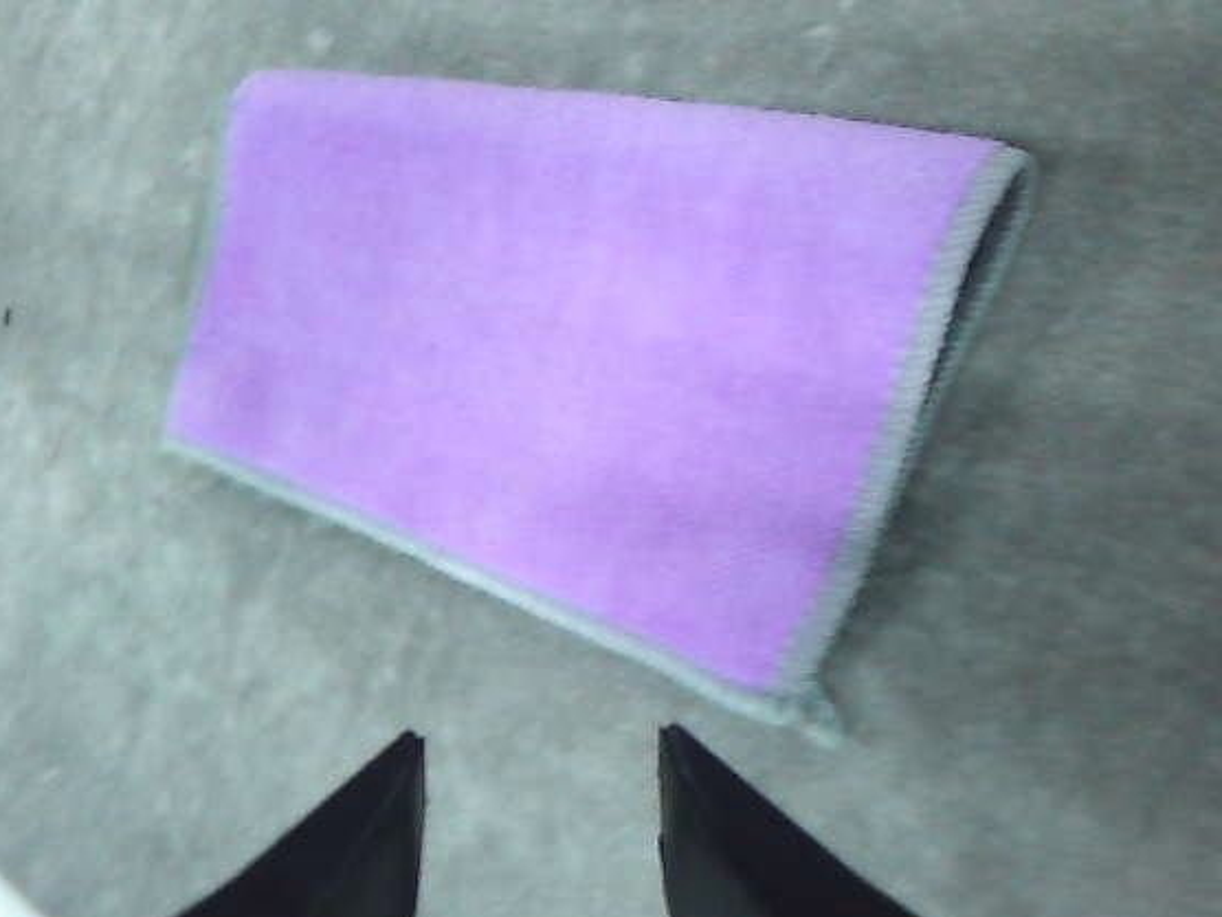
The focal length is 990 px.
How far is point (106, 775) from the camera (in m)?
0.33
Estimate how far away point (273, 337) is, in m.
0.30
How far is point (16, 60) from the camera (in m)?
0.44
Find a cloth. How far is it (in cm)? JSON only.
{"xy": [585, 355], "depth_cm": 24.3}
